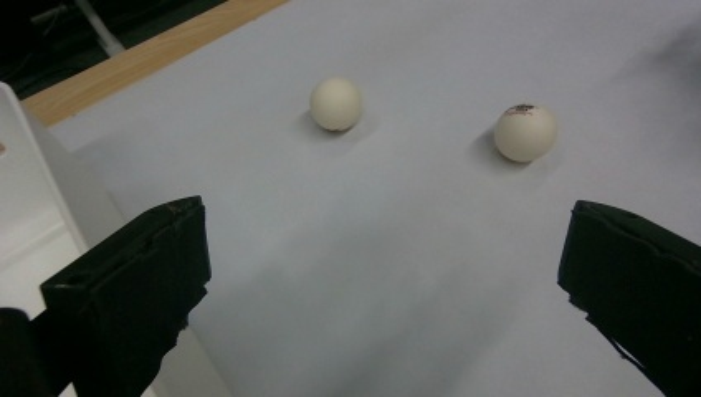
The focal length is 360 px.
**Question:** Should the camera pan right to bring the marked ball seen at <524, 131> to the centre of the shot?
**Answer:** yes

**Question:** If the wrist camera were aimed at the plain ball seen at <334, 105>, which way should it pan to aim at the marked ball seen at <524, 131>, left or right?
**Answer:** right

